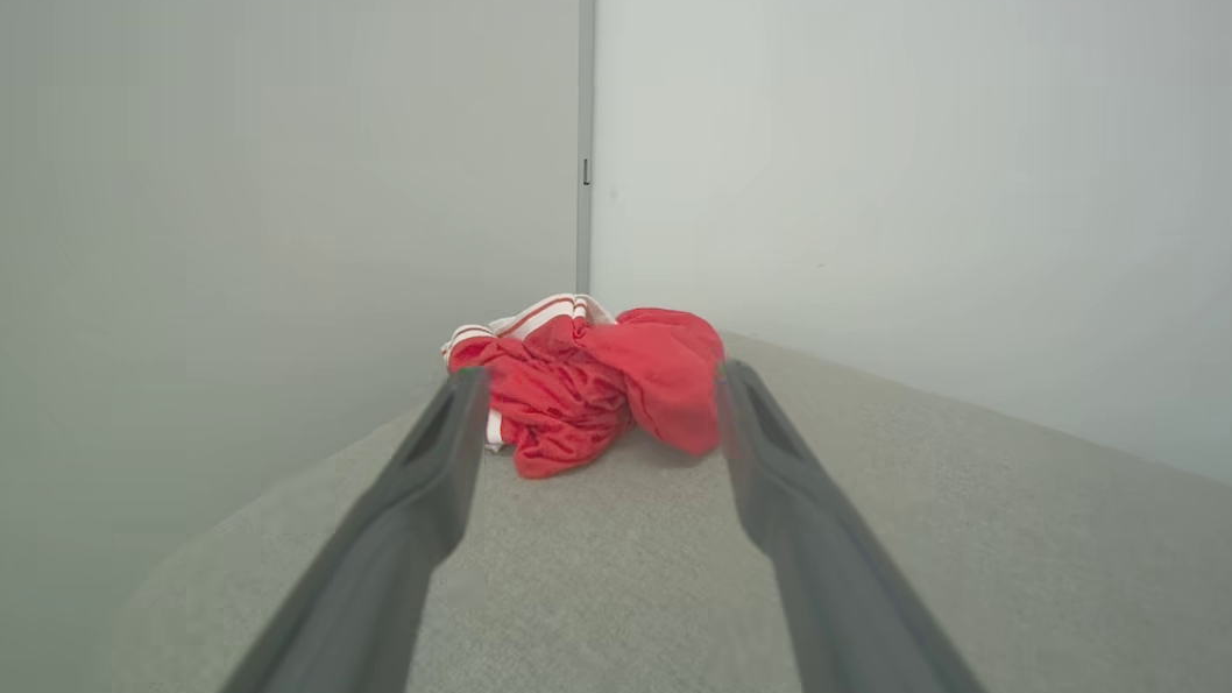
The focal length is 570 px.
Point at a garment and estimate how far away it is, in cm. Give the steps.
Position in the image: (594, 372)
Edge pixels: (574, 295), (597, 454)
Size in pixels = sqrt((597 - 574)^2 + (454 - 295)^2) = 161 px
Actual size: about 10.5 cm
Depth = focal length * actual size / size in pixels = 570 * 10.5 / 161 = 37.2 cm
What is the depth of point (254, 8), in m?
0.424
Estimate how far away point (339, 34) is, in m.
0.481
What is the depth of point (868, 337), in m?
0.678
